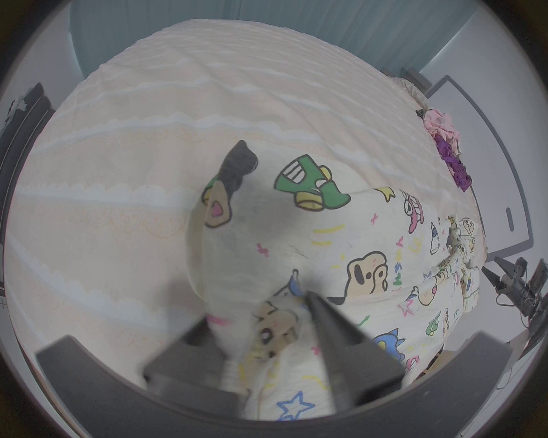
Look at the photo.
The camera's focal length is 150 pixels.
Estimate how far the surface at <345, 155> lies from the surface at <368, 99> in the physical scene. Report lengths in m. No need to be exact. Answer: My estimate is 0.27 m.
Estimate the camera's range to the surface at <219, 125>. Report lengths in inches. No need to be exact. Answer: Depth: 4 in.
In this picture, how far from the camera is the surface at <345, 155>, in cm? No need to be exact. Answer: It's 14 cm away.
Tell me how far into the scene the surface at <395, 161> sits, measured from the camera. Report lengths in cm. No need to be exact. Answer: I'd estimate 18 cm.
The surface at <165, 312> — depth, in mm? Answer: Somewhere near 66 mm.
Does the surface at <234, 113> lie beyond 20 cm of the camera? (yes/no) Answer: no
